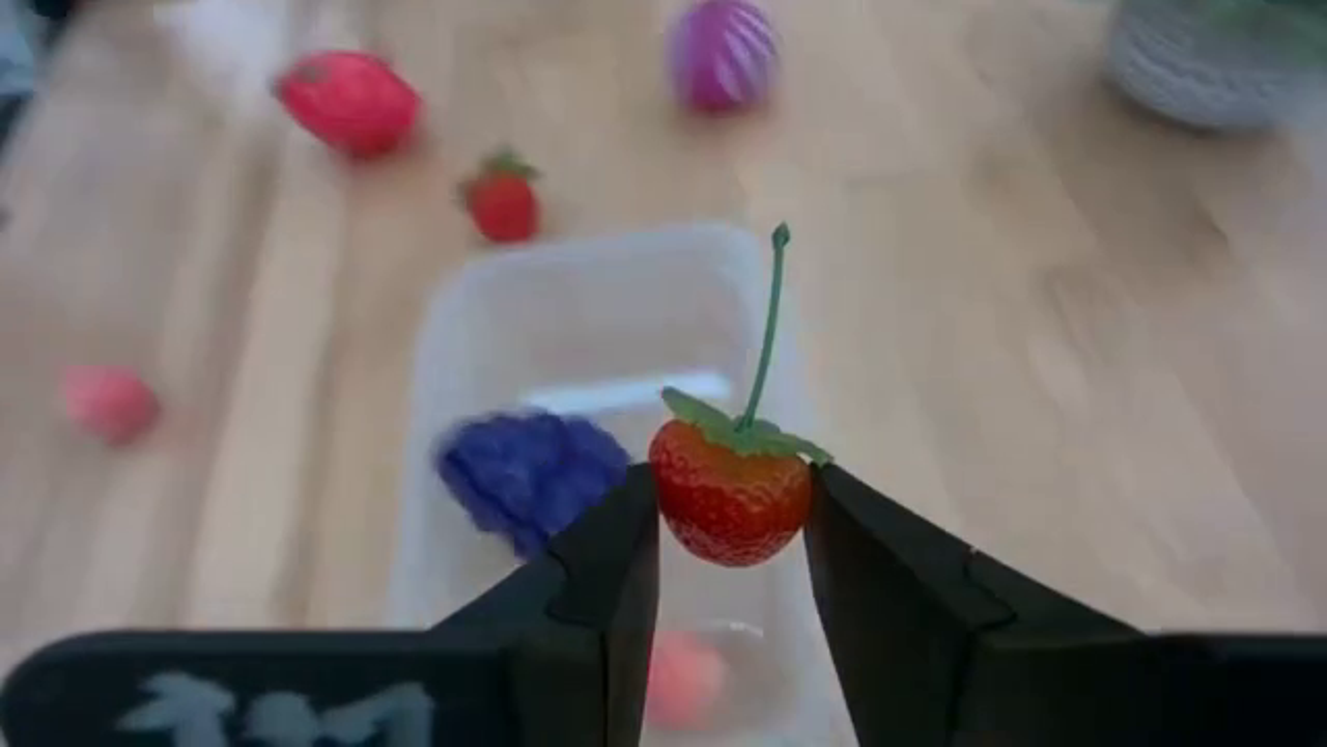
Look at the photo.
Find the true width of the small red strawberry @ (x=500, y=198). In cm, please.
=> 3.2
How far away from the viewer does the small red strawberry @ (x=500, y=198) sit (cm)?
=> 29.2
